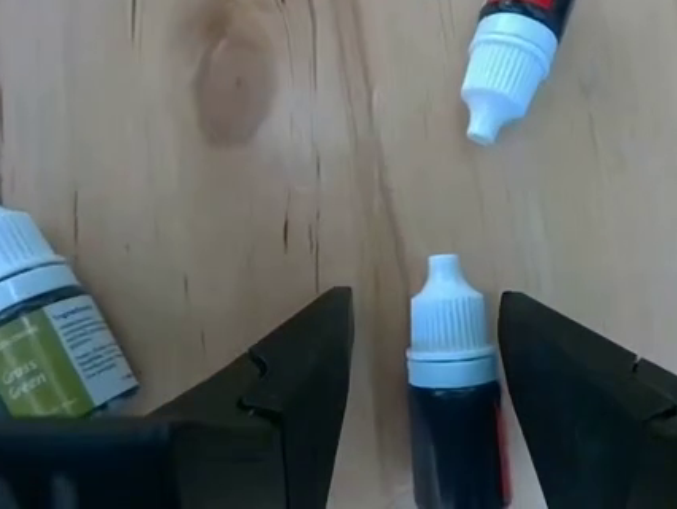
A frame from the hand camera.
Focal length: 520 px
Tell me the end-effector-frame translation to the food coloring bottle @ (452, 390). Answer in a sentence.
Move the gripper 0.2 centimeters to the right, 0.4 centimeters down and 1.9 centimeters back.

